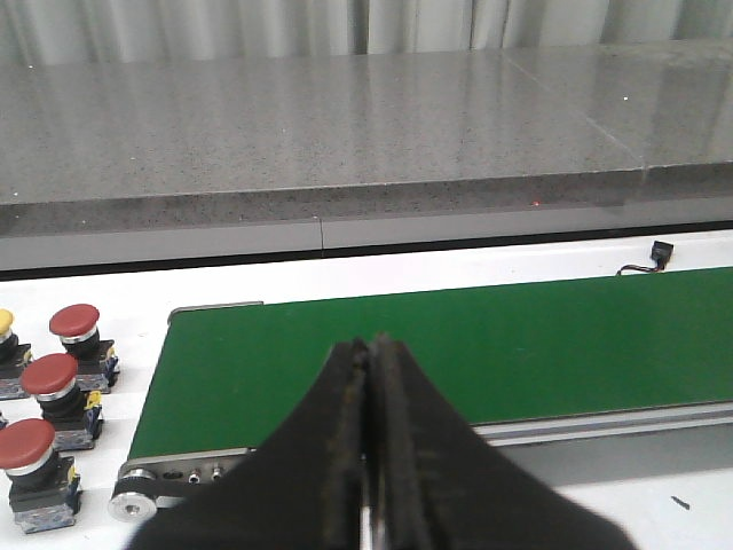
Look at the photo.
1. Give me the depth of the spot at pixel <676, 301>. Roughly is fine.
About 468 millimeters.
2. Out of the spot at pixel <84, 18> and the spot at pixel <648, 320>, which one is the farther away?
The spot at pixel <84, 18>.
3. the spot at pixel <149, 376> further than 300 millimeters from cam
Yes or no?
Yes.
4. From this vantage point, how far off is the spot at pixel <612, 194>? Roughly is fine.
About 655 millimeters.
